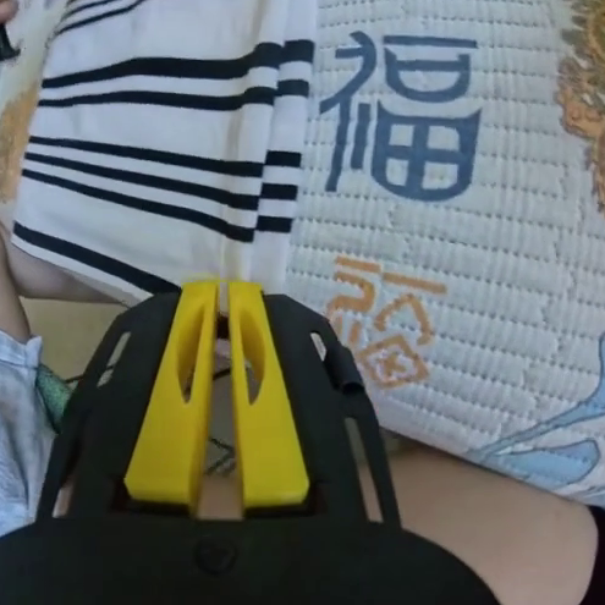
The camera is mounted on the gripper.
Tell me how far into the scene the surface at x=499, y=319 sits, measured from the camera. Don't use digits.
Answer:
fifteen centimetres
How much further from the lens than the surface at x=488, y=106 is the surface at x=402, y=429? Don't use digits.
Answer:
four centimetres
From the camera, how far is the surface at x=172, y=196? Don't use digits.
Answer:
twenty centimetres
